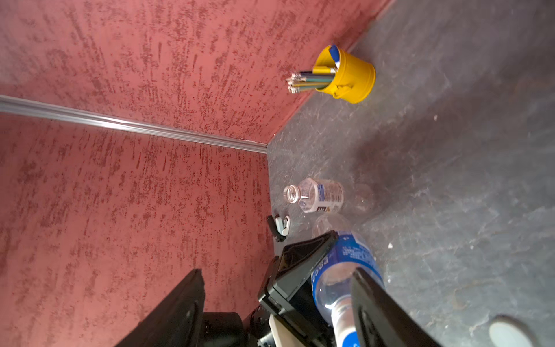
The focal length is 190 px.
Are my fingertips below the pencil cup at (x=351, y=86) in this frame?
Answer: yes
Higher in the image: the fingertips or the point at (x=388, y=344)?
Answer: the fingertips
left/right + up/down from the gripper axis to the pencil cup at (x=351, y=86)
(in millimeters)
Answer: 171 to the right and 50 up
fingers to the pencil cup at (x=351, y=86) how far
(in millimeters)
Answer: 448
